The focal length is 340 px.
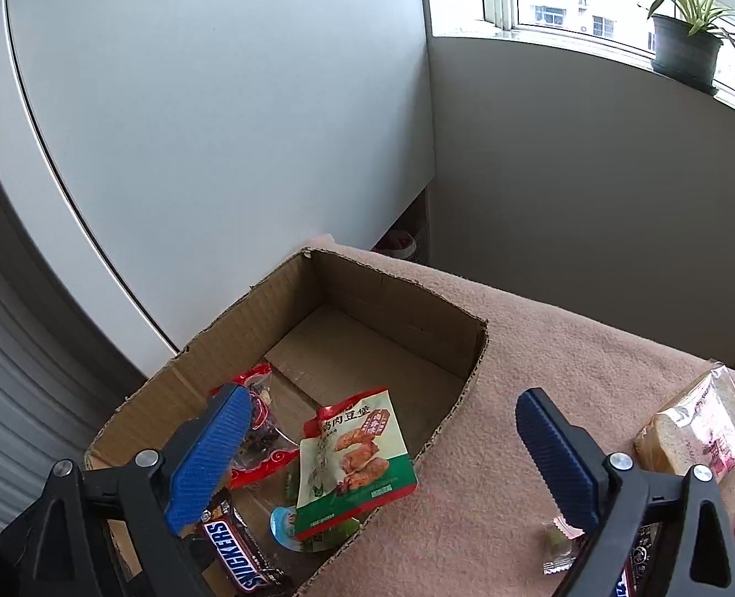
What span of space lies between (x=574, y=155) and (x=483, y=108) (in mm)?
194

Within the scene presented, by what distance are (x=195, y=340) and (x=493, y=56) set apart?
0.625 meters

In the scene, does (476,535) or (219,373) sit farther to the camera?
(219,373)

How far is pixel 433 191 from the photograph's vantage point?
0.744m

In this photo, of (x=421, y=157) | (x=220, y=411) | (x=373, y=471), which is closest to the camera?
(x=220, y=411)

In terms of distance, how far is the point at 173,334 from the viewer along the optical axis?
0.282 meters

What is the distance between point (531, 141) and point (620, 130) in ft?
0.593

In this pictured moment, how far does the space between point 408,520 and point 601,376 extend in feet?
0.591

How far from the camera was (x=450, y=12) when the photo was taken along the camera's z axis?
0.514 meters

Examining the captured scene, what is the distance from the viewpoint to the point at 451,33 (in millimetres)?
507

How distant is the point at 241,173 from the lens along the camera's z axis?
300 mm

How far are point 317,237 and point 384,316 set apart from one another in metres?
0.194

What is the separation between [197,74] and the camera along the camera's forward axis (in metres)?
0.214

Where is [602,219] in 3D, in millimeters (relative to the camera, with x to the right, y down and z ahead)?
(470, -159, 551)

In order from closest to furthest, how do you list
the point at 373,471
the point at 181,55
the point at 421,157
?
the point at 373,471 < the point at 181,55 < the point at 421,157

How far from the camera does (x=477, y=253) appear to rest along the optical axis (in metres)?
0.796

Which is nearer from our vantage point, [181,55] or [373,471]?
[373,471]

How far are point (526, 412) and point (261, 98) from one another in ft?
1.112

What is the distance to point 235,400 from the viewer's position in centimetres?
9.9

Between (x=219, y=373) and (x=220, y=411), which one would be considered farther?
(x=219, y=373)

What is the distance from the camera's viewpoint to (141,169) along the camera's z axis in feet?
0.683

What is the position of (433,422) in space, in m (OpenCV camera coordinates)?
(0.044, 0.085, 0.218)

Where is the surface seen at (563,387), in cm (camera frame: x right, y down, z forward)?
(14.6, 6.7, 21.8)
